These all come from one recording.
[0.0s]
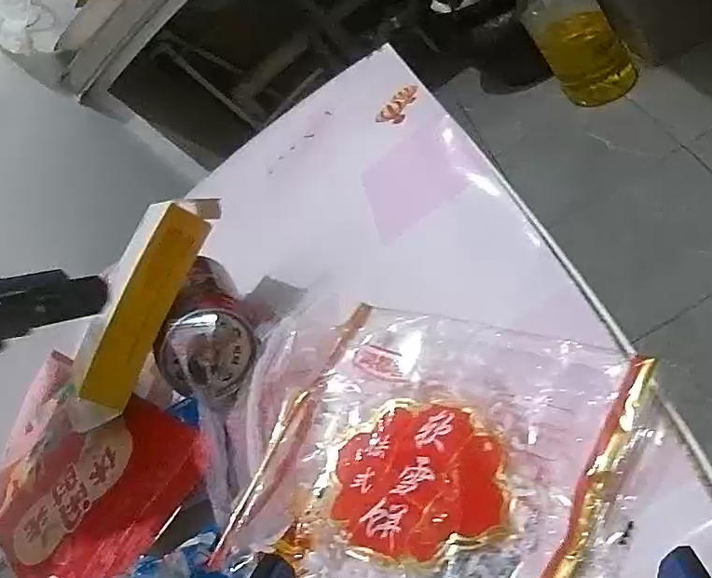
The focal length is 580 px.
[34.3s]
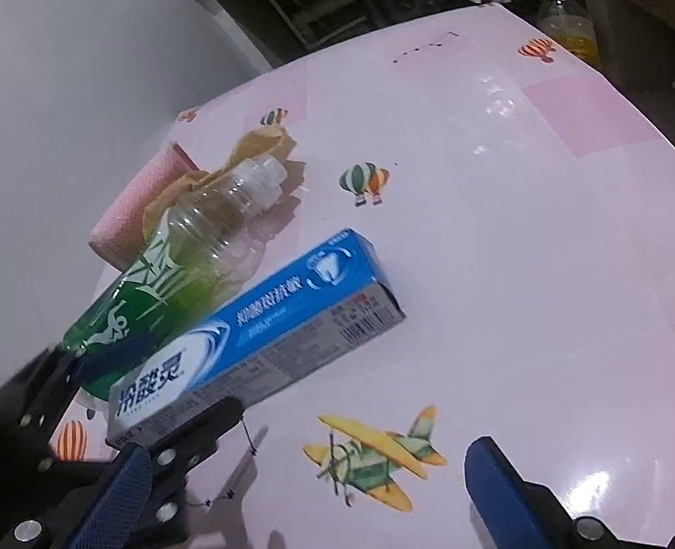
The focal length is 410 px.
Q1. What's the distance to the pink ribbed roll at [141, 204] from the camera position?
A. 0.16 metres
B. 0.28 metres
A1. B

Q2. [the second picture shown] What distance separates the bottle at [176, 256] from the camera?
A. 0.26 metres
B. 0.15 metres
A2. A

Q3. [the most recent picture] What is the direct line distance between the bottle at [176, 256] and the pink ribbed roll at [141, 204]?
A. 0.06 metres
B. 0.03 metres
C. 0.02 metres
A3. A

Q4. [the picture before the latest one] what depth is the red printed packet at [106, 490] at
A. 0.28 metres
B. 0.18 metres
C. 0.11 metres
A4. A

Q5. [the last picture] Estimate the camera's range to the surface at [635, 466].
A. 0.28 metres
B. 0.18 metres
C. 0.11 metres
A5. C

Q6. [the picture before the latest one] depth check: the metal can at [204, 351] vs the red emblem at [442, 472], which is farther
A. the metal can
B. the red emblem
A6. A

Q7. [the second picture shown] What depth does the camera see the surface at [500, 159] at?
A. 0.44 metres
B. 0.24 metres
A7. B

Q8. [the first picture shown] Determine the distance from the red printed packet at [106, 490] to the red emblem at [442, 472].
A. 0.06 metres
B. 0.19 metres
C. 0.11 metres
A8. B

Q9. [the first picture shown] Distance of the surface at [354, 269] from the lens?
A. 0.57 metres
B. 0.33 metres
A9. B

